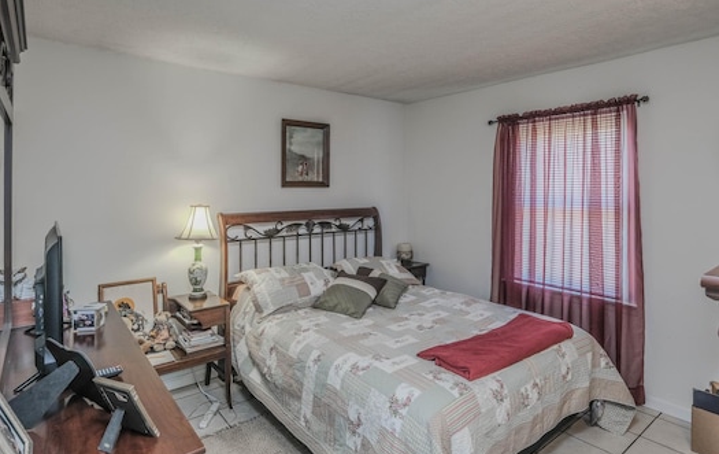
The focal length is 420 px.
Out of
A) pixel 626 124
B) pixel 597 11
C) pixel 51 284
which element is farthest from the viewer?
pixel 626 124

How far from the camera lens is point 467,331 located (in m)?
2.70

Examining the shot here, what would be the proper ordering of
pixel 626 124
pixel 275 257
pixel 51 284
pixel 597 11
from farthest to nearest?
pixel 275 257, pixel 626 124, pixel 597 11, pixel 51 284

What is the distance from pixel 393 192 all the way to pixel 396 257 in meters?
0.71

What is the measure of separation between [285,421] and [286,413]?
2.0 inches

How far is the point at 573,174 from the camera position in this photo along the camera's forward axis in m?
3.35

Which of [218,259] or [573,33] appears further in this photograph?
[218,259]

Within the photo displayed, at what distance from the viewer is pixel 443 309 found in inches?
125

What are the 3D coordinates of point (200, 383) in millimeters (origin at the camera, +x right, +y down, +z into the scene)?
(-1257, 1236, 3276)

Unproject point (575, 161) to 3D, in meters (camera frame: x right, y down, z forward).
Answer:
(1.66, -0.50, 3.32)

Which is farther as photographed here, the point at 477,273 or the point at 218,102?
the point at 477,273

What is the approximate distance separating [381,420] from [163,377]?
194 centimetres

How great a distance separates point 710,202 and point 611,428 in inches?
62.3

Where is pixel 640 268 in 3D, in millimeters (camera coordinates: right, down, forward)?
(1960, 292, 3017)

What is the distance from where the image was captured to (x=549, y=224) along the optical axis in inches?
138

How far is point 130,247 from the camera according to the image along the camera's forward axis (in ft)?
10.1

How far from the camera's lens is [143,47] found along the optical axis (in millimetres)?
2877

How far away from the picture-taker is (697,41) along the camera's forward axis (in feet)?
9.28

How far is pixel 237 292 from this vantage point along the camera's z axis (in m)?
3.42

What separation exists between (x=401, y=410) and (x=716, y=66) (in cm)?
288

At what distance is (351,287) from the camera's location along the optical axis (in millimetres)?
3240

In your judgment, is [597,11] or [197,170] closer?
[597,11]

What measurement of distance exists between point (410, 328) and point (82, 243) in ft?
7.54
